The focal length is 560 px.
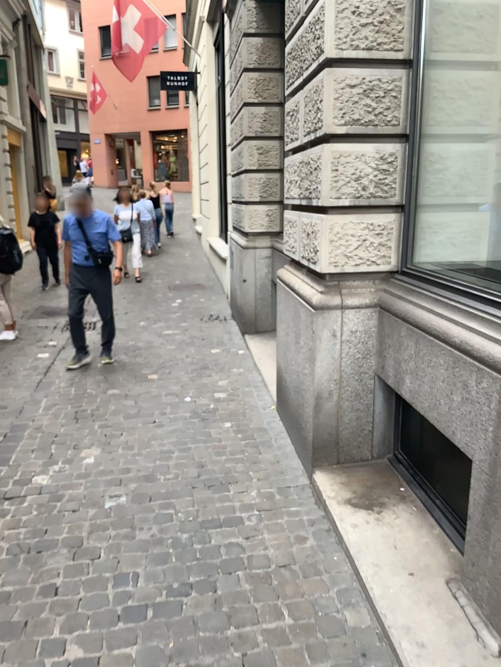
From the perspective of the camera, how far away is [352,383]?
2.80 meters

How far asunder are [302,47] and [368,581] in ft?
8.57

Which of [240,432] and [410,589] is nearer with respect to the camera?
[410,589]

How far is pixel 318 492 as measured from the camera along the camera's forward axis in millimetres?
2695

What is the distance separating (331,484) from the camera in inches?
107

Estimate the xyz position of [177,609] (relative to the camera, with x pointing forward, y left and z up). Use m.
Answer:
(2.00, 0.26, -1.01)

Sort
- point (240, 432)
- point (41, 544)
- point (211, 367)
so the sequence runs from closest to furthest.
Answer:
point (41, 544) < point (240, 432) < point (211, 367)

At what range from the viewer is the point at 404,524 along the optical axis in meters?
2.36

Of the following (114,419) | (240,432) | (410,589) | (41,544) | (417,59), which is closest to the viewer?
(410,589)

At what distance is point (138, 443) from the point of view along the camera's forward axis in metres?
3.44

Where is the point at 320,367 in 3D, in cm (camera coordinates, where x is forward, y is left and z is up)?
(276, -35, -20)

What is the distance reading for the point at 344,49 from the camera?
8.28 feet

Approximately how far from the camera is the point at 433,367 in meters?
2.12

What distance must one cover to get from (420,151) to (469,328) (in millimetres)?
1131

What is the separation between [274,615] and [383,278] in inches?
58.6

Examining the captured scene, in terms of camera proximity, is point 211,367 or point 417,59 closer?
point 417,59

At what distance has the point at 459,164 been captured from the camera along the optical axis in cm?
273

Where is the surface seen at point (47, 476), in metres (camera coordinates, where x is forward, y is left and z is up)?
(3.02, 1.09, -0.81)

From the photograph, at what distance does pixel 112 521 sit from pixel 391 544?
4.09 feet

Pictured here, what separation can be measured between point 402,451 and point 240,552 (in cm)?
95

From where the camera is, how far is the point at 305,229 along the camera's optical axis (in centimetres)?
302

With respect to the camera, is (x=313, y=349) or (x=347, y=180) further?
(x=313, y=349)

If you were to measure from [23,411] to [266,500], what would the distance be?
211cm
